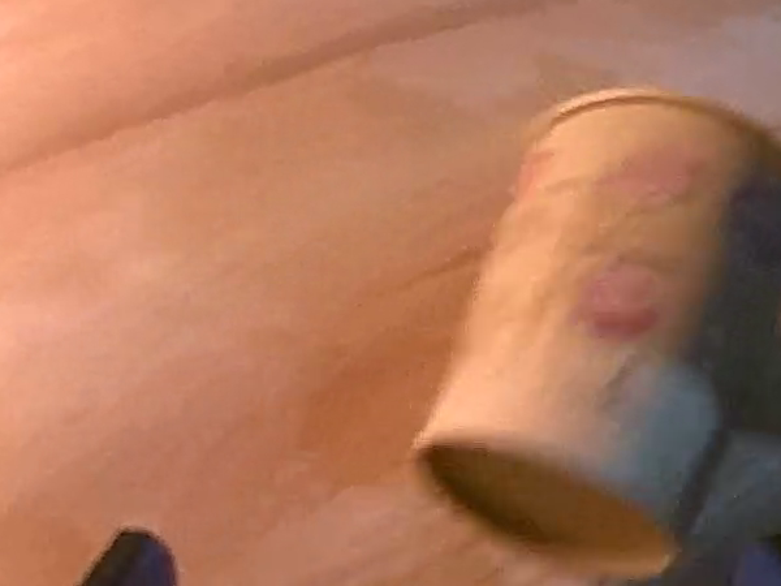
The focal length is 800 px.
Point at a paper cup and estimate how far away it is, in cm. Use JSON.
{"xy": [651, 241], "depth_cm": 13.8}
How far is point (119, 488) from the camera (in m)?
0.17
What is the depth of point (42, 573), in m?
0.15
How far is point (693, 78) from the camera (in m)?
0.29
